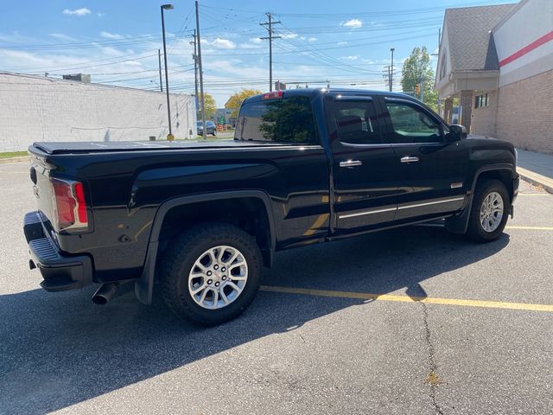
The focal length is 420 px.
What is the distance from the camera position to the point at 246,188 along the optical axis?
3.44m

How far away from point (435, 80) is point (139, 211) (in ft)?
124

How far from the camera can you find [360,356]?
3.02 m

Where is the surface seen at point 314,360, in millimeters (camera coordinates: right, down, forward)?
(269, 1092, 2996)

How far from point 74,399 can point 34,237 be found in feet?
5.37

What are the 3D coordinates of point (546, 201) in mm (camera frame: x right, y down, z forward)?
(5547, -133, 8594)

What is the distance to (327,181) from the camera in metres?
3.90

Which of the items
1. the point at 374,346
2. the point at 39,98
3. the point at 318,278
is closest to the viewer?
the point at 374,346

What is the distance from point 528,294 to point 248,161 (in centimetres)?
295

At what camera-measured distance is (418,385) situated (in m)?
2.69

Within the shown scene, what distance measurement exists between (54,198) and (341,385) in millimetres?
2299

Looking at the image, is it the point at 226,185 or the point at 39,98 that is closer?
the point at 226,185

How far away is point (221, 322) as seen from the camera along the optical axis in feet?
11.6

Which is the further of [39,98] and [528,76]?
[39,98]

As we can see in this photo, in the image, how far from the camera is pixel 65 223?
2.83 meters

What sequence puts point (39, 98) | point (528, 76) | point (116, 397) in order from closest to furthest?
point (116, 397)
point (528, 76)
point (39, 98)

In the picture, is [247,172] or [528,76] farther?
[528,76]

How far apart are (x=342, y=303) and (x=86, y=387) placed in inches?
87.1

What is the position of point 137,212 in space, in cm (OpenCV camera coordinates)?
(-100, 3, 301)

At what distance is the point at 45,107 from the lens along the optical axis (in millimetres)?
27844

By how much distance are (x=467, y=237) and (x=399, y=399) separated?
3.65 meters

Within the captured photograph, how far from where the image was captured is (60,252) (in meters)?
2.95

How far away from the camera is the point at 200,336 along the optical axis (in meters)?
3.37
